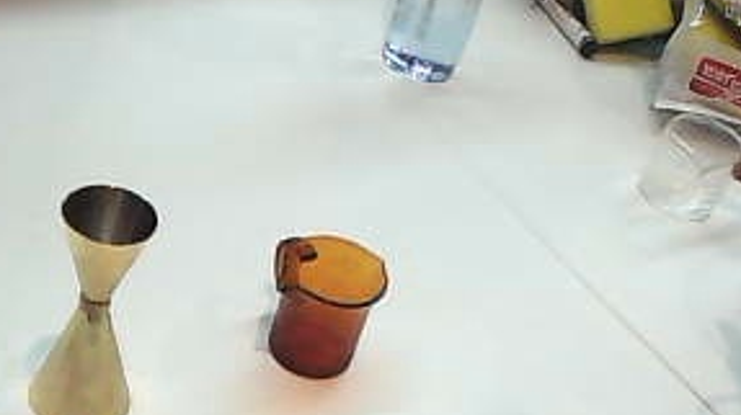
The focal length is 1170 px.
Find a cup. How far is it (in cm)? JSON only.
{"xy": [329, 279], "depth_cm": 65.7}
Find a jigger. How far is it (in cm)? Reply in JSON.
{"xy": [81, 395], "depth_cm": 59.2}
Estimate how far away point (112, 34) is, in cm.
86.9
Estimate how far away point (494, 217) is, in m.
0.822
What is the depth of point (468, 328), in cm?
73.0
